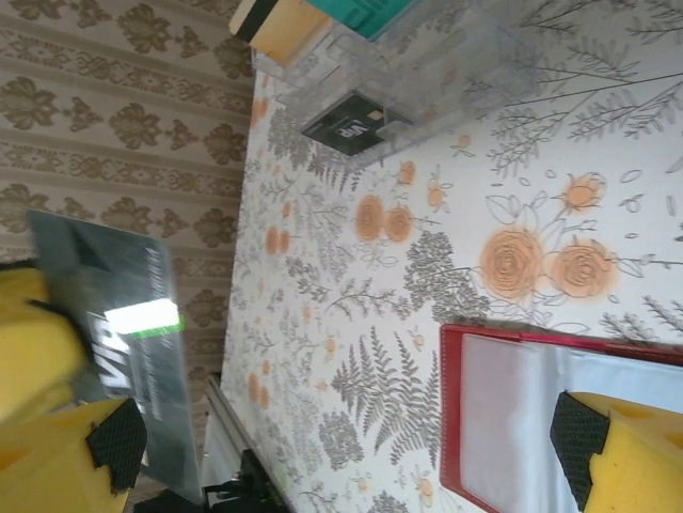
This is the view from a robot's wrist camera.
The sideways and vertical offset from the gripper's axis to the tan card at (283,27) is 5 centimeters left and 10 centimeters up.
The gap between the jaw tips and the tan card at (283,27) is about 30 centimeters.
